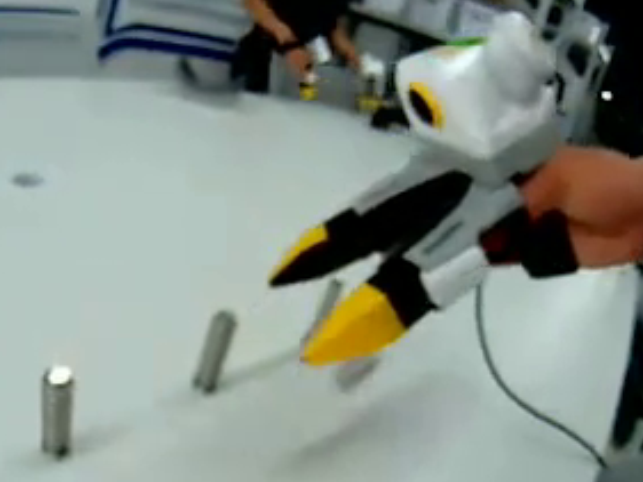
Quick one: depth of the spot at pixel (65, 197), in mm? 454 mm
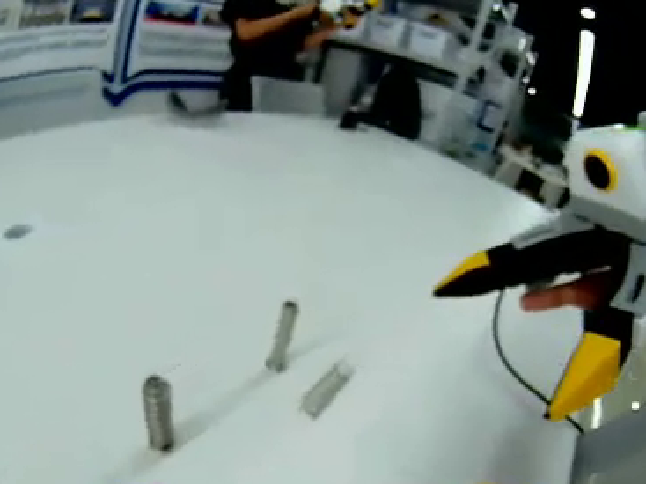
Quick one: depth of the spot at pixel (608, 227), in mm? 195 mm
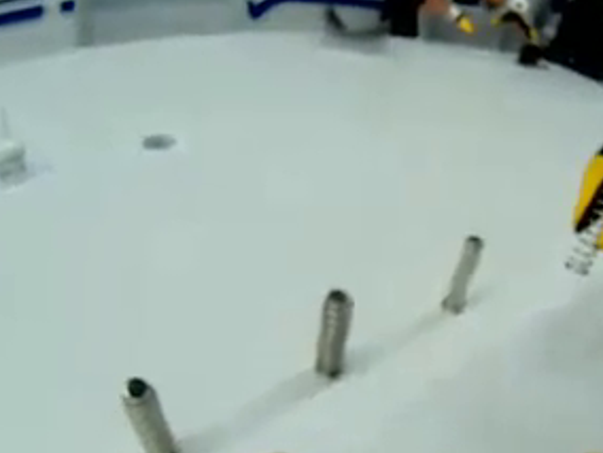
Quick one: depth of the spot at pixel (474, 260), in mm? 273 mm
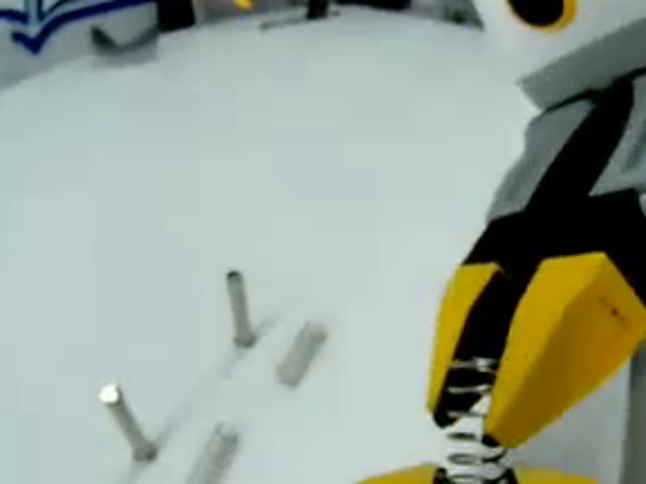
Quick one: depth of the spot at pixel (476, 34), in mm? 1410 mm
